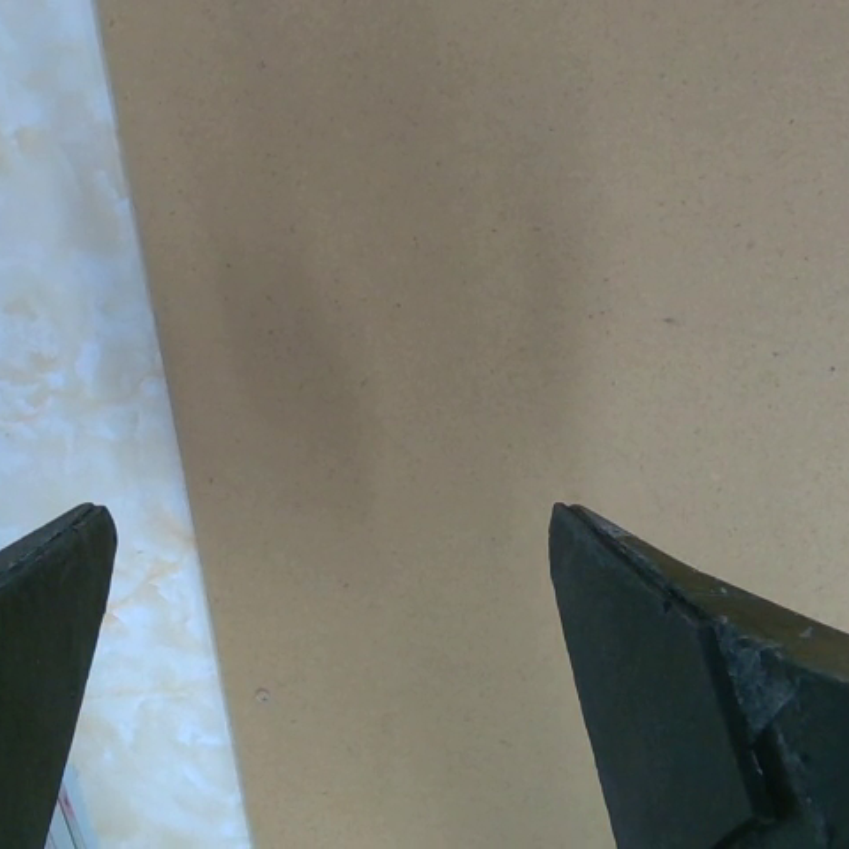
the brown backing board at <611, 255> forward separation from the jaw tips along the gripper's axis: 0.093 metres
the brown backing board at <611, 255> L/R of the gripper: right
